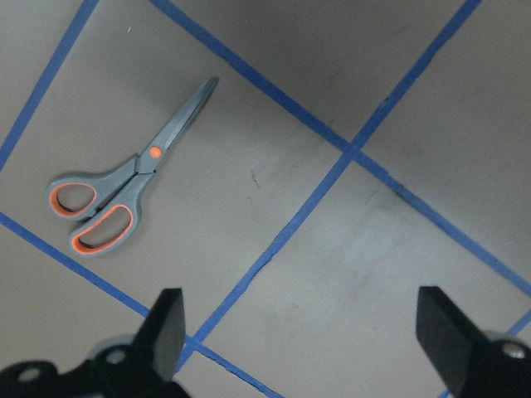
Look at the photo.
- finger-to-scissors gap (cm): 22.9
